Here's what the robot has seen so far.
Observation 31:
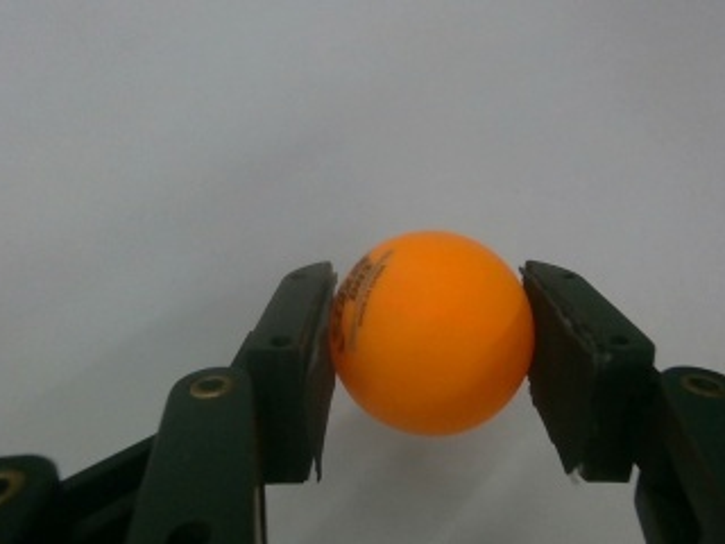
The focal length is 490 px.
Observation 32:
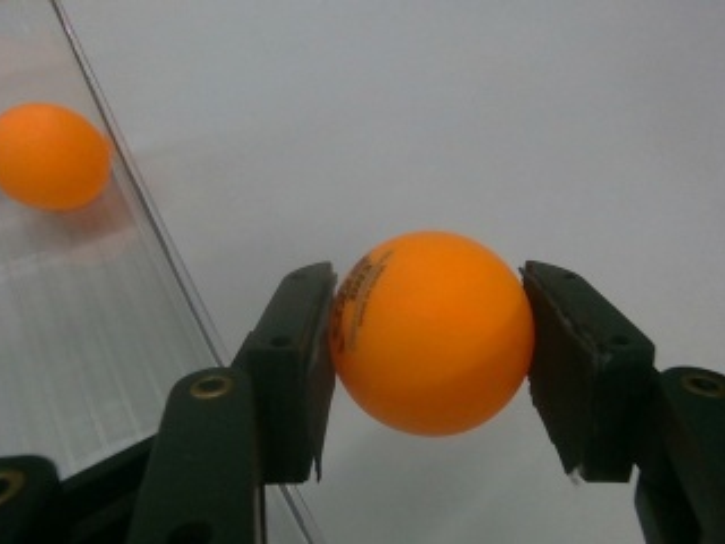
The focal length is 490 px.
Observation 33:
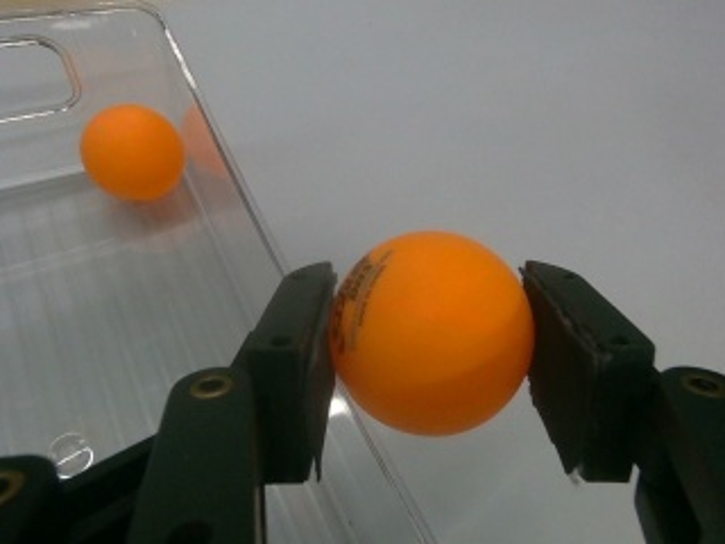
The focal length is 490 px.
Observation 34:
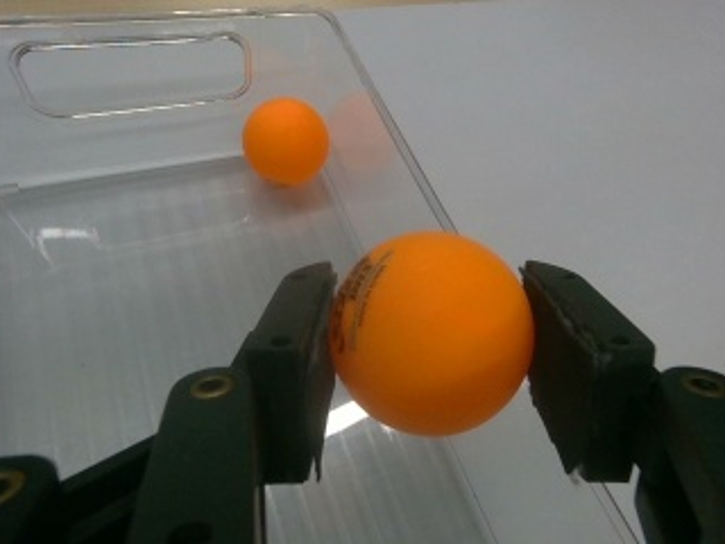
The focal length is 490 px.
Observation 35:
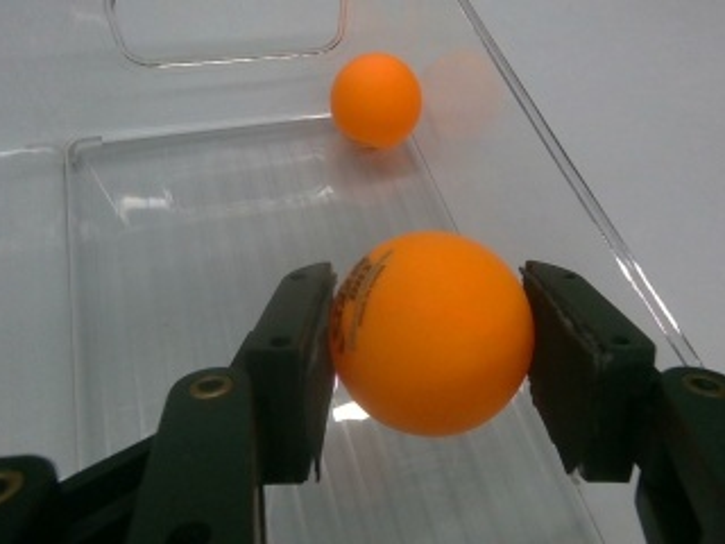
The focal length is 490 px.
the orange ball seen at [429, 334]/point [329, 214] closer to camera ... the orange ball seen at [429, 334]
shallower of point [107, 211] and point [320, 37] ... point [107, 211]
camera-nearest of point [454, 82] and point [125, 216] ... point [125, 216]
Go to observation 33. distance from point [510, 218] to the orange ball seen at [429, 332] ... 21 centimetres
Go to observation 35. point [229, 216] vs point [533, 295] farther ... point [229, 216]
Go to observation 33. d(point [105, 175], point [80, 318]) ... 6 centimetres
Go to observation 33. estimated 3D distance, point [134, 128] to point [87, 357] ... 9 centimetres
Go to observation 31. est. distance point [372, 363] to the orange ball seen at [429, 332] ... 1 centimetre
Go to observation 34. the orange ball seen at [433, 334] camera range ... 7 centimetres
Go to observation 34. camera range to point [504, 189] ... 28 centimetres
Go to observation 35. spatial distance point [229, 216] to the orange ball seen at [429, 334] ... 15 centimetres
